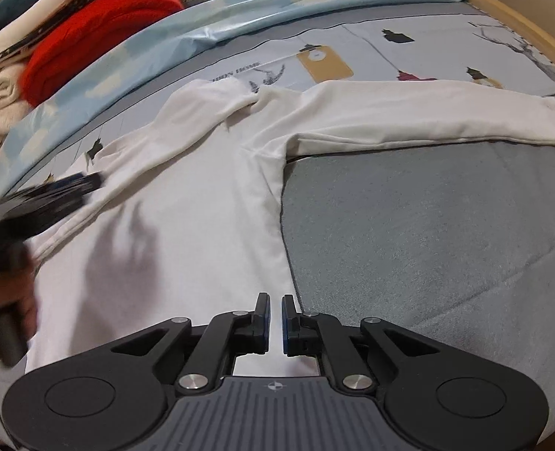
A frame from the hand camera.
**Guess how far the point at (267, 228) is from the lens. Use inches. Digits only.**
10.4

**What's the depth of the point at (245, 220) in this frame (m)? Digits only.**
0.273

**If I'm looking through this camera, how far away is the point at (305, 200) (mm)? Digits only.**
279

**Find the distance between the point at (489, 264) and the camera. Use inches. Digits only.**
7.8

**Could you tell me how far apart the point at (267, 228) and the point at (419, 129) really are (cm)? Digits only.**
19.4

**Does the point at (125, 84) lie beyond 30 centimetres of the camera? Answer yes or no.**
Yes

